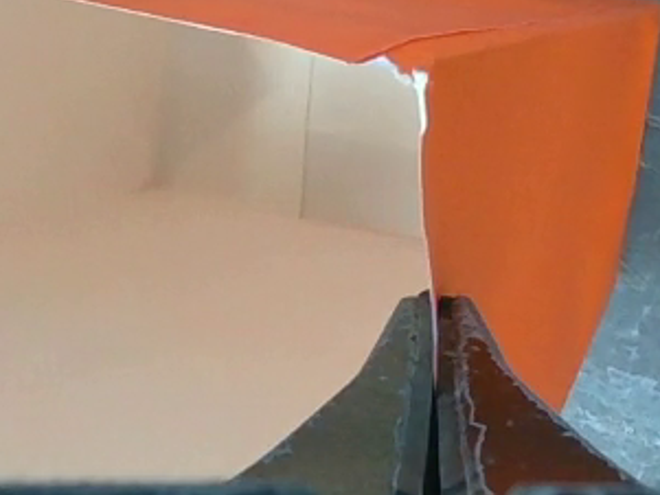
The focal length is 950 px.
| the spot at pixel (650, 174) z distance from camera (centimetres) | 35.9 |
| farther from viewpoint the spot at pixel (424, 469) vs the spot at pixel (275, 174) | spot at pixel (275, 174) |
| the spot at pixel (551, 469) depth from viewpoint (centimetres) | 8.0 |
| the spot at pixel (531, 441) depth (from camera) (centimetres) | 8.7 |
